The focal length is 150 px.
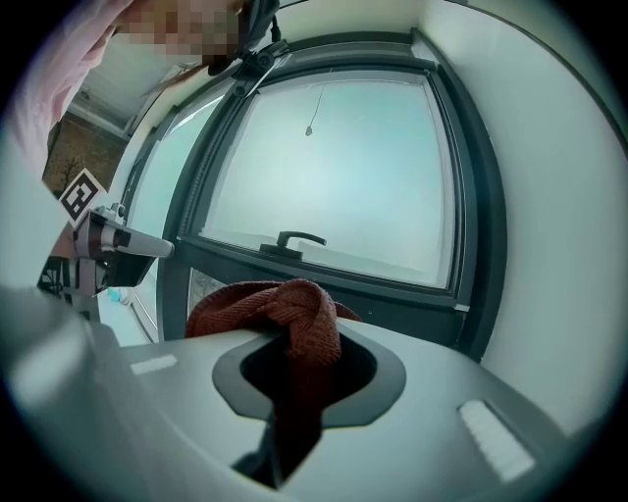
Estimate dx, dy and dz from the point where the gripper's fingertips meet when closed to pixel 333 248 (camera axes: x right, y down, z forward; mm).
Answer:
(53, -46, 250)

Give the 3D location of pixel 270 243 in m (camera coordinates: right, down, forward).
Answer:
(-0.121, -0.006, 0.402)

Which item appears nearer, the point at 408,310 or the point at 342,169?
the point at 408,310

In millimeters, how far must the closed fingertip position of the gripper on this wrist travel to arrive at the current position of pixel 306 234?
240

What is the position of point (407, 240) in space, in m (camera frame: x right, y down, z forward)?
(0.218, -0.012, 0.312)

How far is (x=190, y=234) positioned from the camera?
17.56 inches

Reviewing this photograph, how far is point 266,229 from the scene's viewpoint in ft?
1.362

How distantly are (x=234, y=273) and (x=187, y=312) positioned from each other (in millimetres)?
436

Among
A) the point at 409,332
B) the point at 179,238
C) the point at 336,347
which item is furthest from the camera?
the point at 179,238

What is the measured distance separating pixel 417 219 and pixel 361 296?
23.0 centimetres

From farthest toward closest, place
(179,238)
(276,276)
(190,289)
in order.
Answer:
(190,289) → (179,238) → (276,276)

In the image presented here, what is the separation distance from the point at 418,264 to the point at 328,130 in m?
0.464

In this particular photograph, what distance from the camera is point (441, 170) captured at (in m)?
0.295

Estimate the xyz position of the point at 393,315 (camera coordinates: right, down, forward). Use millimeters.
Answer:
(146, 128, 238)

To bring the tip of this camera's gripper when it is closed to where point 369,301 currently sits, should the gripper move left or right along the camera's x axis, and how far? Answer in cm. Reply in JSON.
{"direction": "right", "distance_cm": 10.9}

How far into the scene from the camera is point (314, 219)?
37.9 cm

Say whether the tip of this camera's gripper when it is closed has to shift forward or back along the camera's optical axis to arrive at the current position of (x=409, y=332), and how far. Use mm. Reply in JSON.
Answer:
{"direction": "forward", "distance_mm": 118}

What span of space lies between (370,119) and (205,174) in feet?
2.010

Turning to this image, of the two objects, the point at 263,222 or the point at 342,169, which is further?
the point at 263,222

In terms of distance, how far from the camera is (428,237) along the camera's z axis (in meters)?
0.298

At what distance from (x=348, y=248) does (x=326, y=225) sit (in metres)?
0.081

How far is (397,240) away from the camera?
1.044 feet

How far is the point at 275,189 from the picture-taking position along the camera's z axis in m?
0.425

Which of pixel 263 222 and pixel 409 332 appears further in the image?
pixel 263 222

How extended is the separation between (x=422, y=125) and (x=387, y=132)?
12.7 centimetres

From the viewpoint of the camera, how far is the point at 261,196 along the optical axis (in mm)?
437

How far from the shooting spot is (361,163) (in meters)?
0.362
